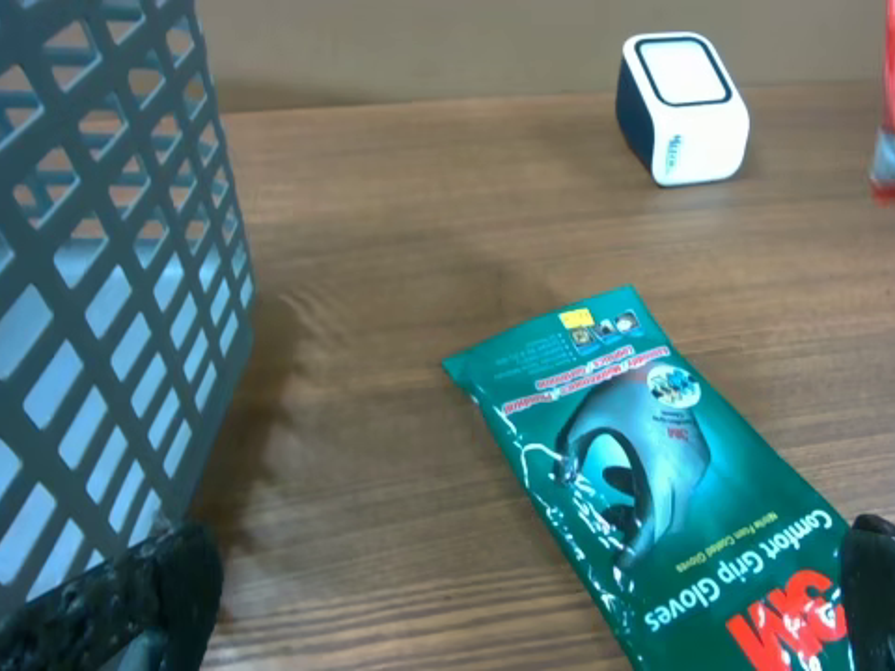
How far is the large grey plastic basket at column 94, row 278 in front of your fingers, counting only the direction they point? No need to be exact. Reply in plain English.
111 millimeters from the fingertips.
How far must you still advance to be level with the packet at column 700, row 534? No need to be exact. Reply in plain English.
Roughly 145 millimeters.
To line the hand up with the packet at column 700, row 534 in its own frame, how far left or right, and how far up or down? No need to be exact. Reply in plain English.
Move 79 millimeters to the right and 138 millimeters down.
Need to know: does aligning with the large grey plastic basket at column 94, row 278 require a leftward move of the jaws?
Yes
